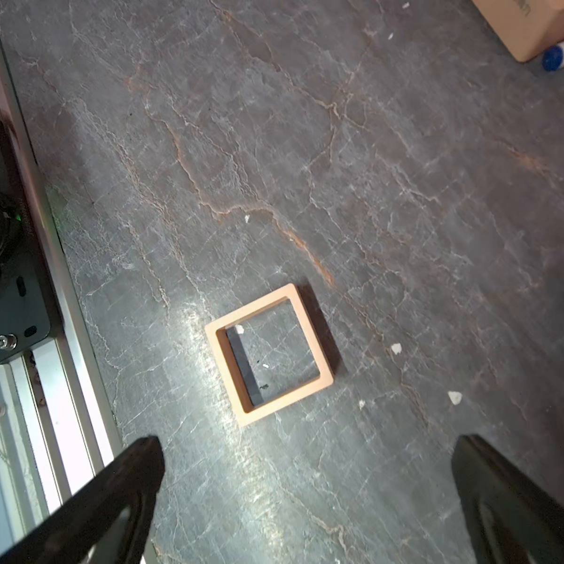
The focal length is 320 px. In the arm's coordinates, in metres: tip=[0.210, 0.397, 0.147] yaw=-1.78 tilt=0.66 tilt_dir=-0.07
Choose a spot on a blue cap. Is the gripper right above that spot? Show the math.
Blue cap: pixel (554, 55)
Spot straight below the gripper: (323, 391)
Gap right in the picture ≈ 0.172 m
Gap up in the picture ≈ 0.226 m
Picture right, in the arm's axes = (cos(yaw), sin(yaw)) = (cos(-1.78), sin(-1.78)) = (-0.208, -0.978)
Picture up, in the arm's axes = (-sin(yaw), cos(yaw)) = (0.978, -0.208)
Move = gap right × picture right + gap up × picture up = 0.172 × (-0.208, -0.978) + 0.226 × (0.978, -0.208) = (0.185, -0.215) m
New position = tip + move = (0.210, 0.397) + (0.185, -0.215) = (0.395, 0.182) m
Length of the move = √(0.185² + (-0.215)²) = 0.284 m
Lined up (within 0.02 m)? 0.284 ≥ 0.02, so no
